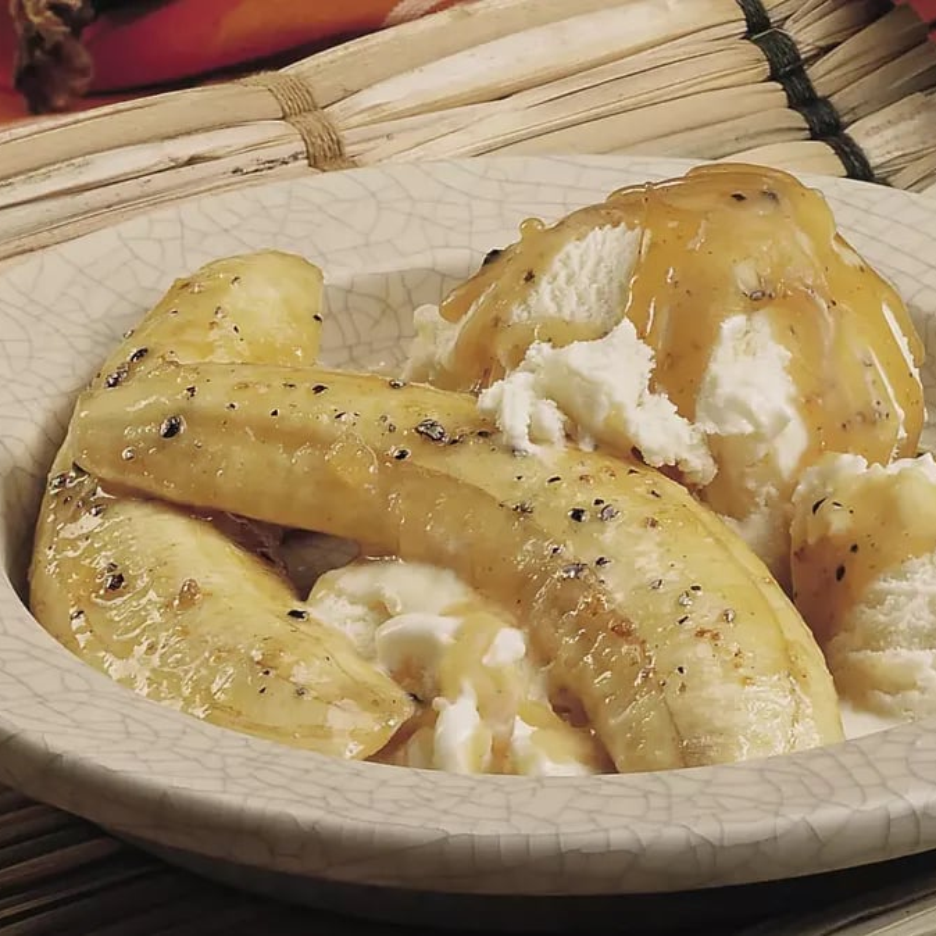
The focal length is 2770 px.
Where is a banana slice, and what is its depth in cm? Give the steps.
Pixel: (507, 538)
Opposite edges: (95, 392), (835, 699)
Apparent span = √((835 - 95)² + (699 - 392)²) = 801 px
Physical span ≈ 11.8 cm
Distance from the camera = focal length · physical span / apparent span = 2770 · 11.8 / 801 = 40.8 cm
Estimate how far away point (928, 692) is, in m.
0.409
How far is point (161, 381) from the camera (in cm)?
43.5
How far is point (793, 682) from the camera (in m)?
0.387
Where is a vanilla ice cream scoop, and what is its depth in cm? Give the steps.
Pixel: (688, 340)
Opposite edges: (422, 310), (918, 370)
Apparent span = √((918 - 422)² + (370 - 310)²) = 500 px
Physical span ≈ 7.8 cm
Distance from the camera = focal length · physical span / apparent span = 2770 · 7.8 / 500 = 43.2 cm
